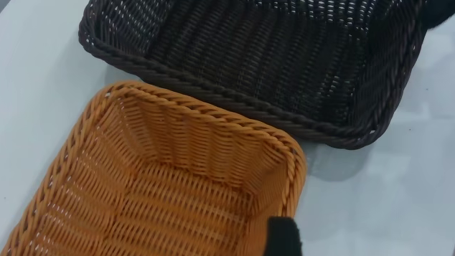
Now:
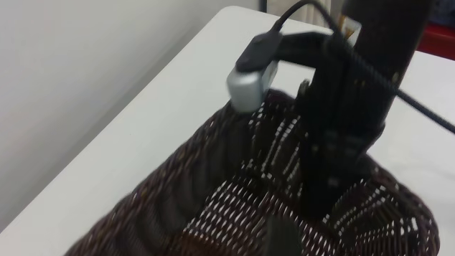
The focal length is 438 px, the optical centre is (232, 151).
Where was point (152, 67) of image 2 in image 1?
out of view
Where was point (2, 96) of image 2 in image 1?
out of view
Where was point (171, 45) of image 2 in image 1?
out of view
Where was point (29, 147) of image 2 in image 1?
out of view
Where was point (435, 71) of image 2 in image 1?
out of view
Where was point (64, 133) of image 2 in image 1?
out of view
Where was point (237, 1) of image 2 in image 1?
out of view
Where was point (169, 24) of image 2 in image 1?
out of view
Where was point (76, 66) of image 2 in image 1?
out of view
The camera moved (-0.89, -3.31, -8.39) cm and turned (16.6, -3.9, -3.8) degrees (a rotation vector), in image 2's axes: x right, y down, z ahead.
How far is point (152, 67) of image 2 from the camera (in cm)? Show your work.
Match in image 1: out of view, so can't triangulate
Depth ≈ 89.1 cm
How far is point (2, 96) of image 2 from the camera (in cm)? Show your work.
Match in image 1: out of view, so can't triangulate
Depth ≈ 59.9 cm
